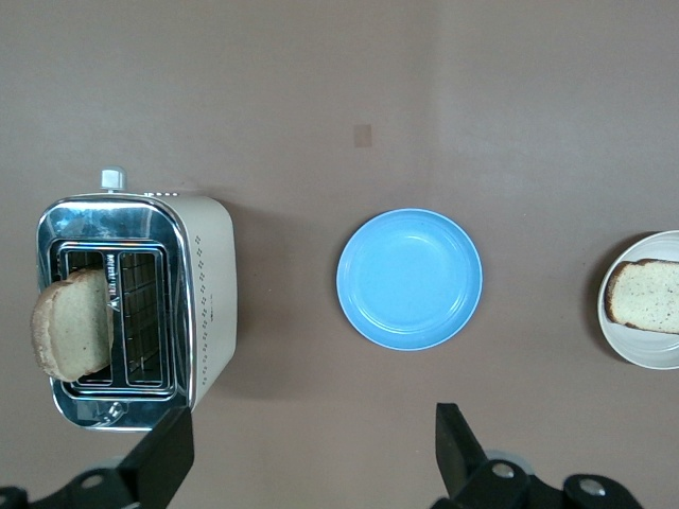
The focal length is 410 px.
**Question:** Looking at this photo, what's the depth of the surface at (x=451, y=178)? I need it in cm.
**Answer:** 56.0 centimeters.

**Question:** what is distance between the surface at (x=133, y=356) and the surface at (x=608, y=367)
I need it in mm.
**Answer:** 637 millimeters.

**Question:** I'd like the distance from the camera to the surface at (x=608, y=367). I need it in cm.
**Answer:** 60.0 centimeters.

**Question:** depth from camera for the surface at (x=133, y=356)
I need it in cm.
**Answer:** 42.7 centimeters.

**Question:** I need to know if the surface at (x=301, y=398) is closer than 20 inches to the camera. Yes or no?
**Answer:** No.

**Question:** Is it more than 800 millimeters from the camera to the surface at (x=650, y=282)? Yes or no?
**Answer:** No.

